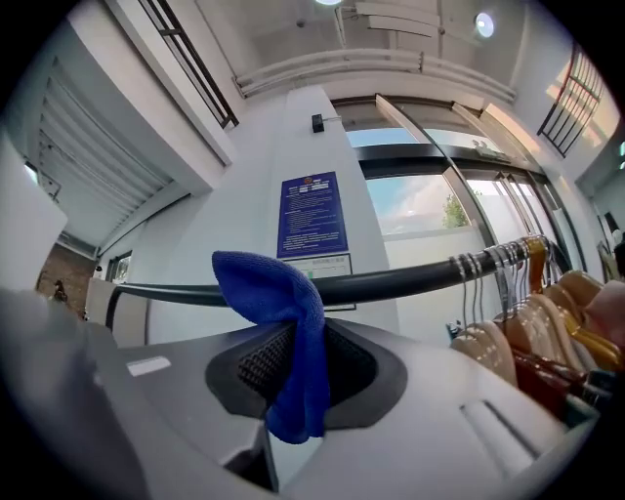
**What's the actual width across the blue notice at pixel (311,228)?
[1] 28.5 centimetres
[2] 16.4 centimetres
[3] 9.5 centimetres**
[1]

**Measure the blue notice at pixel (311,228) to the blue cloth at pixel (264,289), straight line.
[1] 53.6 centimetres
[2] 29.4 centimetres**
[1]

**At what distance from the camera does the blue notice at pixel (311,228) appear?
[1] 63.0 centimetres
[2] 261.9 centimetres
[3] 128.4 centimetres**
[1]

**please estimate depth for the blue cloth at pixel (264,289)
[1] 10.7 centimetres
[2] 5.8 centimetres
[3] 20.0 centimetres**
[1]

